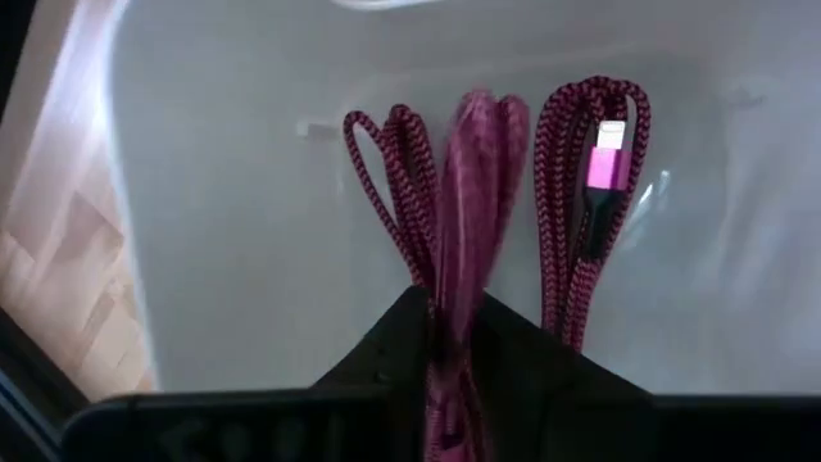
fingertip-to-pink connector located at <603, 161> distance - 54 millimeters.
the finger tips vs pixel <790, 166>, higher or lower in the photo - Lower.
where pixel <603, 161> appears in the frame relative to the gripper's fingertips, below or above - Above.
